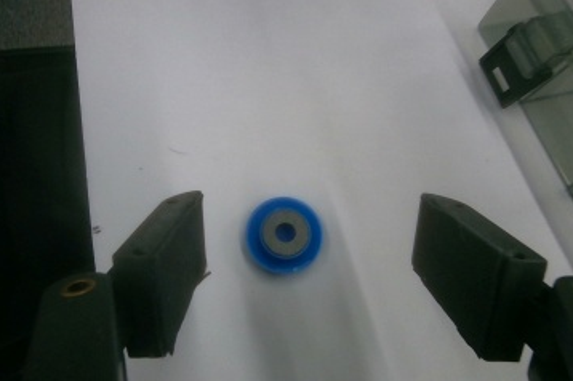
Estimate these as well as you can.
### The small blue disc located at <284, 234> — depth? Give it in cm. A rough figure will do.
13

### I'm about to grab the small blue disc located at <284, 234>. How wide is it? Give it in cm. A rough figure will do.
3

